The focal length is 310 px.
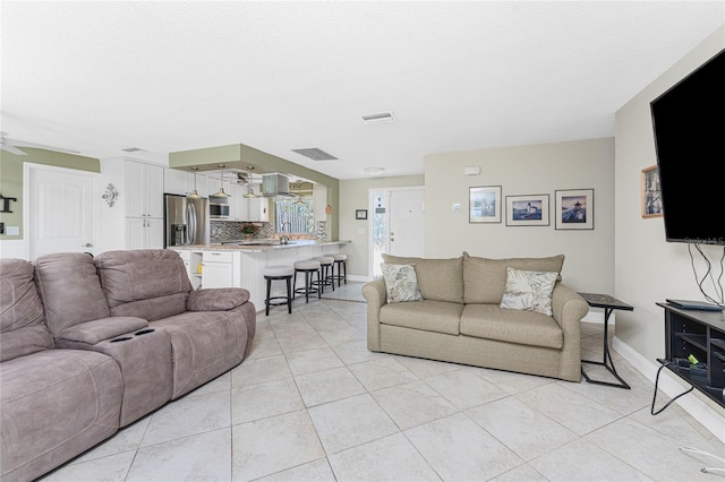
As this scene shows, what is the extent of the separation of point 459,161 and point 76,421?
4773mm

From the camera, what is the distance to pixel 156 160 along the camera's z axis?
5250 mm

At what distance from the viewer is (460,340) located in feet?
9.09

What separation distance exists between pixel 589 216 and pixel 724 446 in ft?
9.72

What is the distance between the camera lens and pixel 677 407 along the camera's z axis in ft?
6.95

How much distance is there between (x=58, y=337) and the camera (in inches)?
77.2

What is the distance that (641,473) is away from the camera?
5.05ft

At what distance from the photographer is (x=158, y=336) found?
6.80 ft

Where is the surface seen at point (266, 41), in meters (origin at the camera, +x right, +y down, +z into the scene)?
(-0.59, -1.24, 1.95)

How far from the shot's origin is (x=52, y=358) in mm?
1692

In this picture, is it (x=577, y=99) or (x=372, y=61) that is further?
(x=577, y=99)

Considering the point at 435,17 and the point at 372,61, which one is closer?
the point at 435,17

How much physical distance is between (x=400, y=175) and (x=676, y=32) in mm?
4935

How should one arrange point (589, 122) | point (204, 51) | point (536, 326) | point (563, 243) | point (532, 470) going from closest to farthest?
point (532, 470)
point (204, 51)
point (536, 326)
point (589, 122)
point (563, 243)

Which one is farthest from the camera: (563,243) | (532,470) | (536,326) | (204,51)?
(563,243)

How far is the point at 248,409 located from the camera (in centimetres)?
210

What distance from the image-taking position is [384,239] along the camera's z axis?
6.95 m

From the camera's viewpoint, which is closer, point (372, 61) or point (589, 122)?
point (372, 61)

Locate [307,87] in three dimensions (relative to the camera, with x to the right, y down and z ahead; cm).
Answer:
(-45, -127, 259)

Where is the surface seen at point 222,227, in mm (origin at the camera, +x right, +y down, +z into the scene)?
(-3067, -286, 6879)

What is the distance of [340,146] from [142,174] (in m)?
3.51

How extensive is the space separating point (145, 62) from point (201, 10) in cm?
85

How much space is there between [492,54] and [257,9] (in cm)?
149
